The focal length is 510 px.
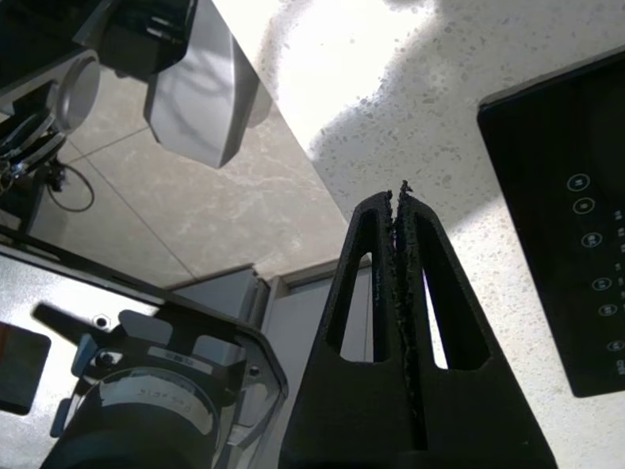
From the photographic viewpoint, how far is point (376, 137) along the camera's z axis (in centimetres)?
30.2

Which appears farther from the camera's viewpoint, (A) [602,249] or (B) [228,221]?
(B) [228,221]

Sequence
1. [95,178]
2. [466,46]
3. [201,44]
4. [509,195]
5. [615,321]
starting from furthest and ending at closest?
[95,178] → [201,44] → [615,321] → [509,195] → [466,46]

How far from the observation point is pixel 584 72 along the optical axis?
0.835ft

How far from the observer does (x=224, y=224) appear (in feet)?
4.67

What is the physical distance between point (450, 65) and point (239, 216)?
1.16 metres

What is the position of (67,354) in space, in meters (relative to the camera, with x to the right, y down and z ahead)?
(-0.155, 0.076, 0.331)

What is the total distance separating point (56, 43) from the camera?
677 mm

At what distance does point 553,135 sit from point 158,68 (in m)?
0.86

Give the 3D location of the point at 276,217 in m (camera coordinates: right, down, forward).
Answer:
(-0.098, -0.046, 1.380)

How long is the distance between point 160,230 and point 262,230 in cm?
29.5

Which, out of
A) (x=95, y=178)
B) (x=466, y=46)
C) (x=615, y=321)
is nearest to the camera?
(x=466, y=46)

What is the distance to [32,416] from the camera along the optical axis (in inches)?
13.41

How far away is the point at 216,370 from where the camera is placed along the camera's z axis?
32.9cm

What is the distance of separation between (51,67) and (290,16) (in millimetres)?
466

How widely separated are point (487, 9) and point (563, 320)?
23.8 centimetres

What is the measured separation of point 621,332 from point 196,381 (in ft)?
1.02

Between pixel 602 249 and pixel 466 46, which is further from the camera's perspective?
pixel 602 249

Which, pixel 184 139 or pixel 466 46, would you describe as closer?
pixel 466 46

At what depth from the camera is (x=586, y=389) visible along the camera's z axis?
427 millimetres

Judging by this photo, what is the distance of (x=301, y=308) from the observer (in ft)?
4.62

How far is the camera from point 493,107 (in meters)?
0.27

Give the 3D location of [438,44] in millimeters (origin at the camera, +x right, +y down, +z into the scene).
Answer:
(64, -98, 261)
